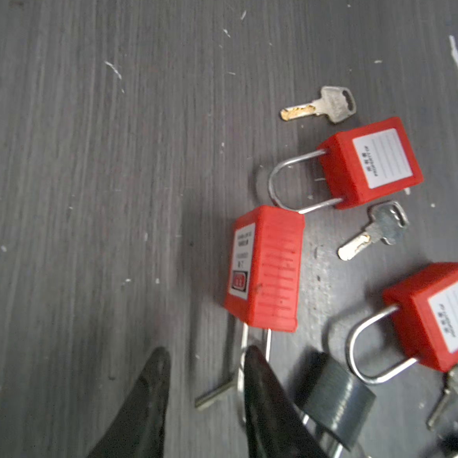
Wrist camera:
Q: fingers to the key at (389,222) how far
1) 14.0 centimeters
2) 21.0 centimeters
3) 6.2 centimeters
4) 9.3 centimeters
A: 1) 14.0 centimeters
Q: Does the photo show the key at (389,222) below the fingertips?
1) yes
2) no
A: 2) no
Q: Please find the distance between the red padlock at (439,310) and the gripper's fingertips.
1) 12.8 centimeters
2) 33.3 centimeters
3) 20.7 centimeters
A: 1) 12.8 centimeters
